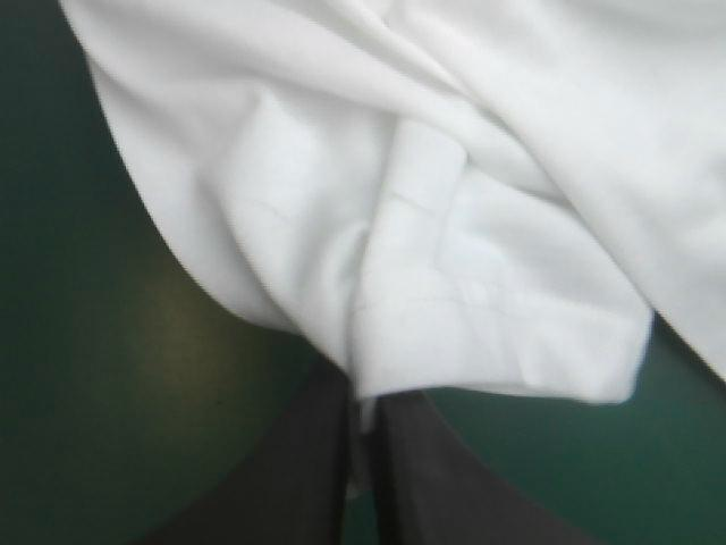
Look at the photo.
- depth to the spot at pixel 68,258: 21 cm.
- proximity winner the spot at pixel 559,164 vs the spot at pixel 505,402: The spot at pixel 559,164.
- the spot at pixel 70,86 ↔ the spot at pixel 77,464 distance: 14 cm.
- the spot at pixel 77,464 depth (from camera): 21 cm.
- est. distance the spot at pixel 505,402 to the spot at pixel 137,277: 14 cm.
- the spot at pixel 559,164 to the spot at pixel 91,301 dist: 17 cm.
